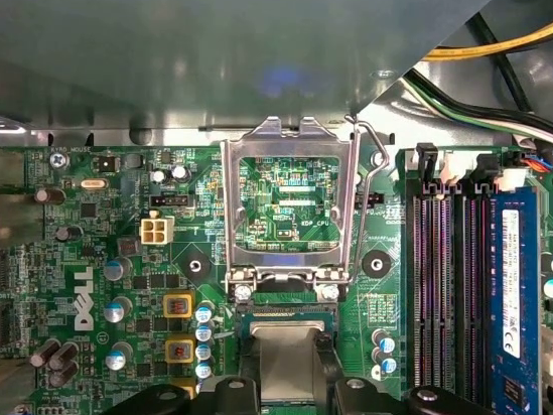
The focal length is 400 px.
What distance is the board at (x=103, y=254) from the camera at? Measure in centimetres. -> 16 centimetres
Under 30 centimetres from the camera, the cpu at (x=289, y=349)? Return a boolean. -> true
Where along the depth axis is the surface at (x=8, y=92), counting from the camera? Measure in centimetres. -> 11 centimetres
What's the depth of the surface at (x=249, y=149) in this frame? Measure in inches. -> 6 inches
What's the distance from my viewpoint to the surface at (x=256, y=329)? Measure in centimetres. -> 16 centimetres
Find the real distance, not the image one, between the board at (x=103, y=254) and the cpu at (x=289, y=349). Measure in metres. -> 0.09 metres
